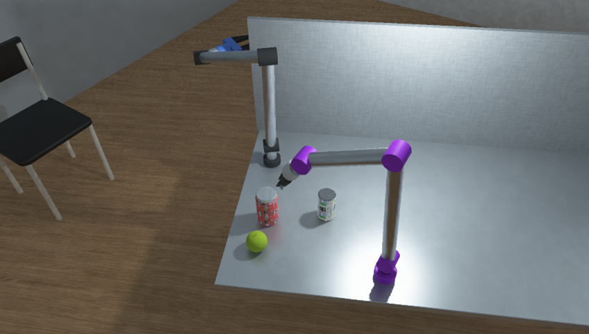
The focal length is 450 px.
Operator: Give the range difference of pixel (260, 201) relative to pixel (338, 158). Measure in m.
Robot: About 0.37 m
Operator: How far would I have to move to get from the can @ (326, 204) to pixel (114, 327) in a straight line, in m?
Robot: About 1.23 m
Operator: What's the z-distance of the jar @ (267, 206) from the camera, in m?
Robot: About 1.59 m
Operator: How far away from the viewer does the can @ (326, 204) sit, in m?
Robot: About 1.61 m
Operator: Estimate the distance that separates the jar @ (267, 206) and pixel (260, 201). Measure in m.
Robot: About 0.03 m
Operator: Which is the more faraway one, pixel (214, 274) or pixel (327, 160)?
Robot: Pixel (214, 274)
